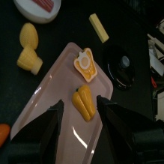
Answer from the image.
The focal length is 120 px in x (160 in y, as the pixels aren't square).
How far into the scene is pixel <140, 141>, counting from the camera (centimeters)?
7.2 centimeters

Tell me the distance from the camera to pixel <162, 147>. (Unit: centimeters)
7.3 centimeters

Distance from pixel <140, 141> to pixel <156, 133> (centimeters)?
1.2 centimeters

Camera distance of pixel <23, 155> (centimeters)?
6.7 centimeters

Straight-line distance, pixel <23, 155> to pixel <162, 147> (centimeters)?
8.4 centimeters

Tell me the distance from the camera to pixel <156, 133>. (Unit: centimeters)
7.4 centimeters

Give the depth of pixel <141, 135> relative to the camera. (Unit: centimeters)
7.3 centimeters

